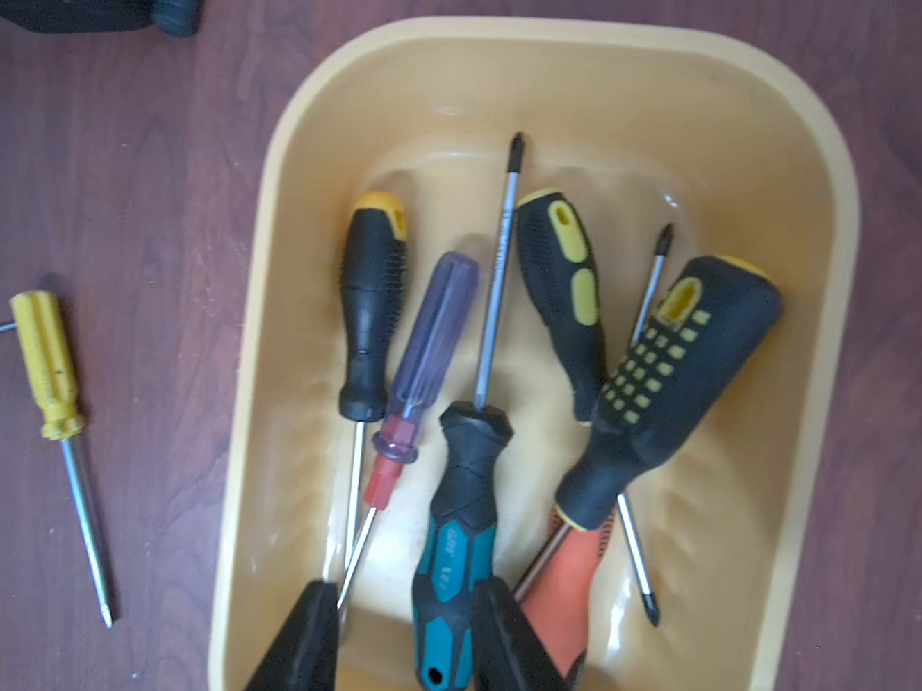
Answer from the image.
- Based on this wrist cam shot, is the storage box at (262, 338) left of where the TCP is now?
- Yes.
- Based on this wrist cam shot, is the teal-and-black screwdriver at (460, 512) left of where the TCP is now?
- No.
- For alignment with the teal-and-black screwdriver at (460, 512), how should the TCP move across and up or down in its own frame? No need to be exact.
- In the tool frame, pointing the fingers straight at the teal-and-black screwdriver at (460, 512) calls for a shift of 0.02 m to the right and 0.04 m down.
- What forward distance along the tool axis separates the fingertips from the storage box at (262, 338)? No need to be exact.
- The storage box at (262, 338) lies ahead of the gripper tips, along the gripper axis, by 0.07 m.
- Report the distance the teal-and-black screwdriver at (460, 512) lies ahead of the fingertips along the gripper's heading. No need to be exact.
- The remaining forward travel before the fingers are even with the teal-and-black screwdriver at (460, 512) is 0.07 m.
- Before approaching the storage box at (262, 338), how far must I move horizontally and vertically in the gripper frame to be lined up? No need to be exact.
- To line the gripper up with the storage box at (262, 338) in its own frame, it should move 0.05 m to the left and 0.02 m up.
